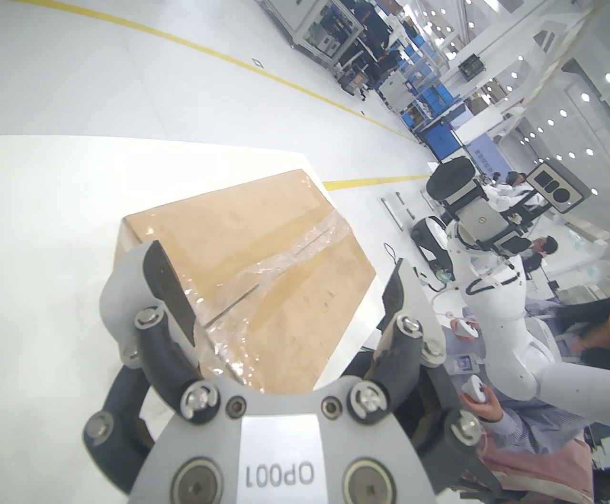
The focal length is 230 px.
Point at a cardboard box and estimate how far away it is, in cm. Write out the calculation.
Pixel: (280, 309)
Edge pixels: (197, 196), (325, 365)
Span in the image = √((325 - 197)² + (365 - 196)²) = 212 px
Physical span ≈ 23.3 cm
Distance from the camera = focal length · physical span / span in the image = 230 · 23.3 / 212 = 25.3 cm
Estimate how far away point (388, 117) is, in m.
5.643
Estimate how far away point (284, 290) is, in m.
0.260
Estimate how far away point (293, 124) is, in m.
2.364
